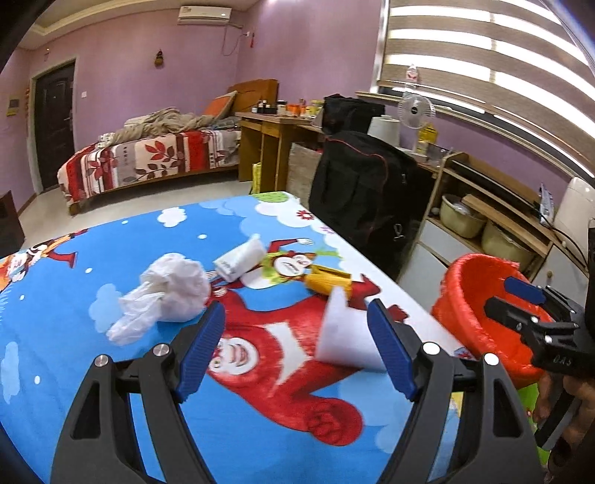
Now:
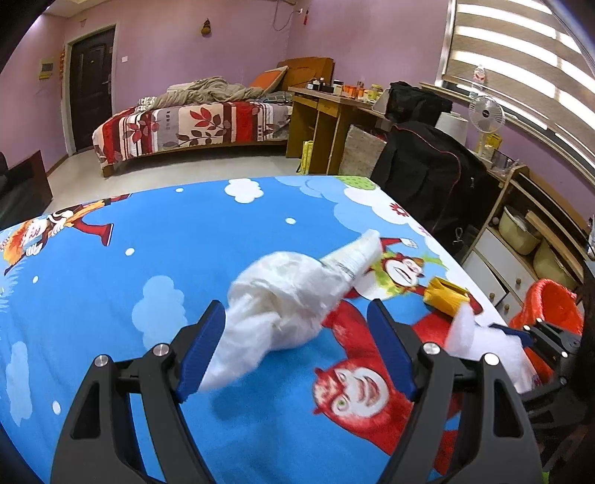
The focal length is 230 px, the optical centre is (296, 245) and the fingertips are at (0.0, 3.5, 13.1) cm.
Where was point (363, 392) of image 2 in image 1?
[235, 355]
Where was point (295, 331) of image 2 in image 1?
[176, 305]
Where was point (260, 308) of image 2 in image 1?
[154, 289]
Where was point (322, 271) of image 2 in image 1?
[185, 263]
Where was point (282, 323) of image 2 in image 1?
[166, 297]
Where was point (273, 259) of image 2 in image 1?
[161, 258]
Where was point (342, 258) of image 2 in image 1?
[228, 258]
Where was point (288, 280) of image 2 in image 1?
[165, 269]
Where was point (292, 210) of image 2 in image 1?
[206, 228]
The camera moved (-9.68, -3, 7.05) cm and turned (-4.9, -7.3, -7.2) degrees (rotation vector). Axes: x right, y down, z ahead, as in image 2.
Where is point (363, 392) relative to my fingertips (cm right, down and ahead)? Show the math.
Same point in image 1: (235, 355)
Lens distortion: too large to triangulate
Depth ≈ 14.5 cm
Right of the camera ≈ 5.2 cm
Down from the camera ≈ 11.4 cm
From the fingertips = (right, down, depth) − fingertips = (5.2, 11.4, 14.5) − (0.0, 3.5, 13.1) = (5.2, 7.9, 1.4) cm
Would the fingertips close on that exact spot? no
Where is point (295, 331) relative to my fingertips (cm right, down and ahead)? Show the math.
Same point in image 1: (176, 305)
Lens distortion: too large to triangulate
Depth ≈ 14.7 cm
Right of the camera ≈ -0.1 cm
Down from the camera ≈ 5.8 cm
From the fingertips = (right, down, depth) − fingertips = (-0.1, 5.8, 14.7) − (0.0, 3.5, 13.1) = (-0.1, 2.3, 1.6) cm
Would the fingertips close on that exact spot? no
